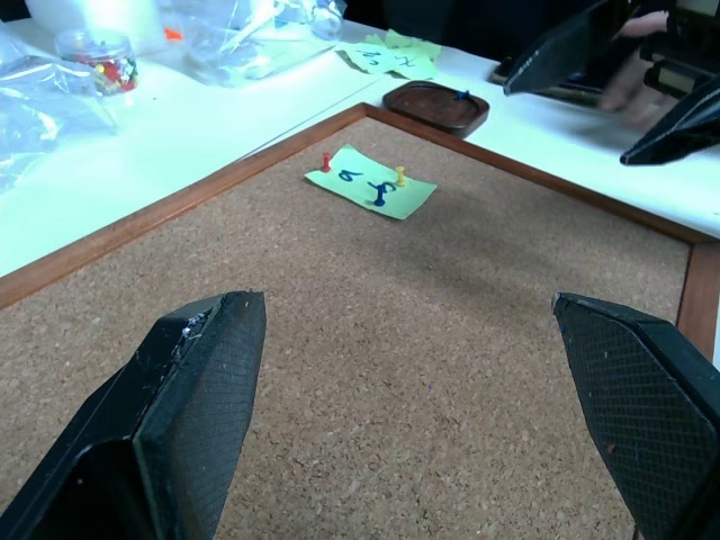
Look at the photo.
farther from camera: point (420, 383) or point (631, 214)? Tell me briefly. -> Point (631, 214) is the more distant one.
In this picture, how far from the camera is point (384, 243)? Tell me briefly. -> Roughly 0.260 m from the viewpoint.
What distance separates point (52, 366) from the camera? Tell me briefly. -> Roughly 0.180 m from the viewpoint.
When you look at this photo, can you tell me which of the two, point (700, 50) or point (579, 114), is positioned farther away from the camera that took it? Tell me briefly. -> Point (579, 114), I'd say.
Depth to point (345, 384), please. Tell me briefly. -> Maybe 0.188 m.
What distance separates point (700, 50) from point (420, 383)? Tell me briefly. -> Approximately 0.208 m.
